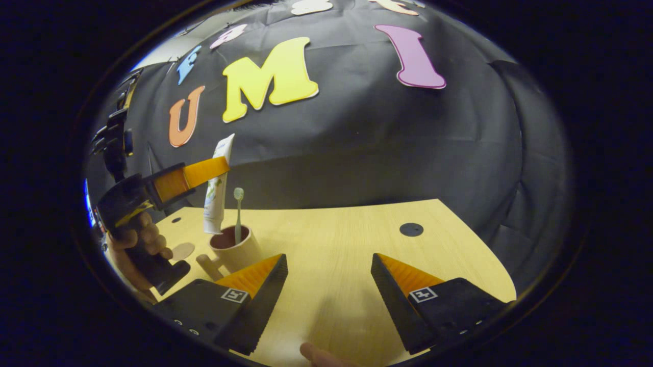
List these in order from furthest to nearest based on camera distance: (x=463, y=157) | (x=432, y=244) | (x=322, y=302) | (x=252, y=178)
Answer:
(x=252, y=178) → (x=463, y=157) → (x=432, y=244) → (x=322, y=302)

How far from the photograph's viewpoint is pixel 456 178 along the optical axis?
359 millimetres

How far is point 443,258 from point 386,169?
27.7 cm

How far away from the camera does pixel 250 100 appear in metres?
0.401

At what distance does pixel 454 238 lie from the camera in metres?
0.224

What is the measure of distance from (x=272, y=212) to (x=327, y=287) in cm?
33.1

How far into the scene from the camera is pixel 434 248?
8.59 inches

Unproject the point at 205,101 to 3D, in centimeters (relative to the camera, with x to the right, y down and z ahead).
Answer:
(-50.1, -40.0, 43.2)

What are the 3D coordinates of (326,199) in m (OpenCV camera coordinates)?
(-0.004, 0.036, 0.457)

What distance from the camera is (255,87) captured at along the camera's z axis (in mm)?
383

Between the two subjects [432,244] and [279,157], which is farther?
[279,157]

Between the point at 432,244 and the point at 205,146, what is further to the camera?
the point at 205,146

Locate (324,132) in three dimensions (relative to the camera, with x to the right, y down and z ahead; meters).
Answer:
(-0.008, -0.157, 0.390)

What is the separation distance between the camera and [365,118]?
0.359 m

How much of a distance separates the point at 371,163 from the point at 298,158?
19.2 centimetres

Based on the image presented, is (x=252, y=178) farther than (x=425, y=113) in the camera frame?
Yes

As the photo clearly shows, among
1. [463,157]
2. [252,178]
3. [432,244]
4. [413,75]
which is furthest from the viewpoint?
[252,178]

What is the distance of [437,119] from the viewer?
0.318m

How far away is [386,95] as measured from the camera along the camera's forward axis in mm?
325

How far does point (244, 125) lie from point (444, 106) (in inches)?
23.04

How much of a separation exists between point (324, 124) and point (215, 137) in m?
0.408

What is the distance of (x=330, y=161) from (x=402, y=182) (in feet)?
0.658

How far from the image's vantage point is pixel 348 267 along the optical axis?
0.749ft
